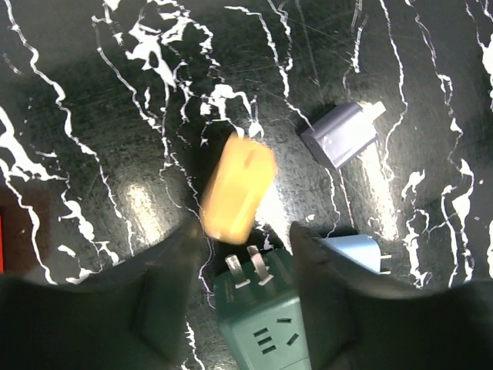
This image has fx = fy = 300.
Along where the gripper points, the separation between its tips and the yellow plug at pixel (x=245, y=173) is 1.1 inches.
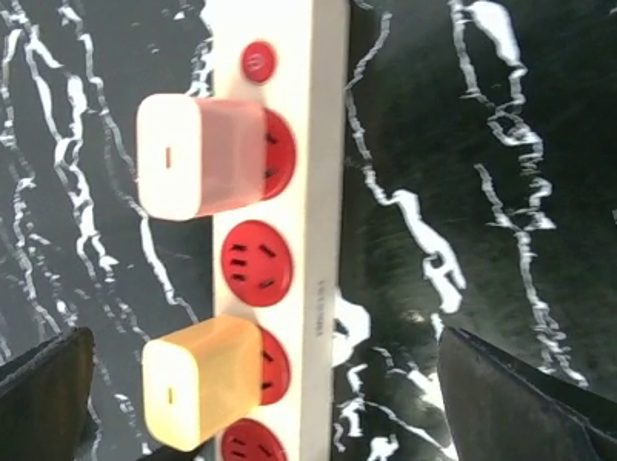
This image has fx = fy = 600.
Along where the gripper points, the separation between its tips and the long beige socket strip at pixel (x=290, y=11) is 5.1 inches.
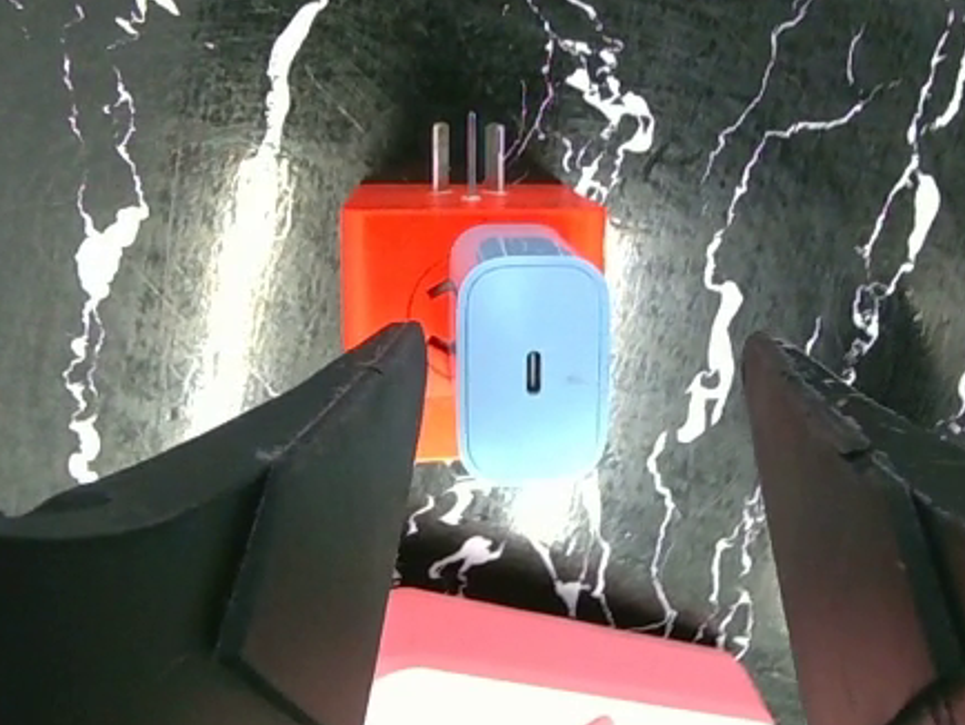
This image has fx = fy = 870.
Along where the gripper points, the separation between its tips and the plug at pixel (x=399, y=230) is 1.6 inches.
